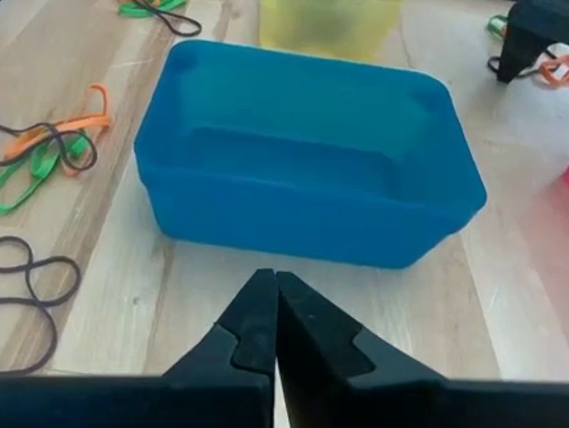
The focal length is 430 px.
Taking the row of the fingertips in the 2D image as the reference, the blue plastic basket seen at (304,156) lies above it.
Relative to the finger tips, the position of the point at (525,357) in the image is lower.
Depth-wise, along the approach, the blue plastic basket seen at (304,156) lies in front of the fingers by 22.2 cm.
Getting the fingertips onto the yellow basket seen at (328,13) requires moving 6.8 cm right, 8.9 cm up and 31.3 cm forward.
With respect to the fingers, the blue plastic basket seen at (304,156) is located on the right.
